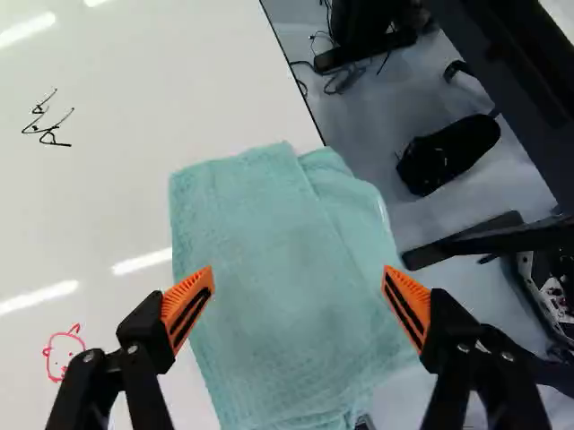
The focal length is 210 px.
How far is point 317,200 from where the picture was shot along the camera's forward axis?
22.4 cm

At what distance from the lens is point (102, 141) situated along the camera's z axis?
0.244 meters

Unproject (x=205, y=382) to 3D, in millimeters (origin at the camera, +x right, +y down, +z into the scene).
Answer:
(-80, 141, 189)

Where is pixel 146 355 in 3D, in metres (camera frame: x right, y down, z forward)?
(-0.070, 0.062, 0.099)

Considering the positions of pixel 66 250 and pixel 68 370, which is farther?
pixel 66 250

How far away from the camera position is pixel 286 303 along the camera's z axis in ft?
0.659

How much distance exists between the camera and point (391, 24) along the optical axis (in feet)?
3.861

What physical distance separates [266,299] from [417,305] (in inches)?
4.98

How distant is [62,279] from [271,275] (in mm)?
219

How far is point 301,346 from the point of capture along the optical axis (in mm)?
190

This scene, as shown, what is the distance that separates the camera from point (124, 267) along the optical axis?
21.8 centimetres

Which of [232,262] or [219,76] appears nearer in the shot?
[232,262]

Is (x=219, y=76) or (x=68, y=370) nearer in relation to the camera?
(x=68, y=370)

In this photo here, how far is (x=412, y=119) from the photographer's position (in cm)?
113.7

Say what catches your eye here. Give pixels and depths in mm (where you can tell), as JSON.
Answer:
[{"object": "red drawing", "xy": [63, 356], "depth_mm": 202}, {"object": "black scribble", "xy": [47, 125]}, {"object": "folded towel", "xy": [270, 260], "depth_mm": 213}]

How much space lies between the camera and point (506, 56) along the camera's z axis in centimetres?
37.5

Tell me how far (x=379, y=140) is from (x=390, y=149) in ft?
0.239

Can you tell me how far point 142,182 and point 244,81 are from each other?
0.167 metres
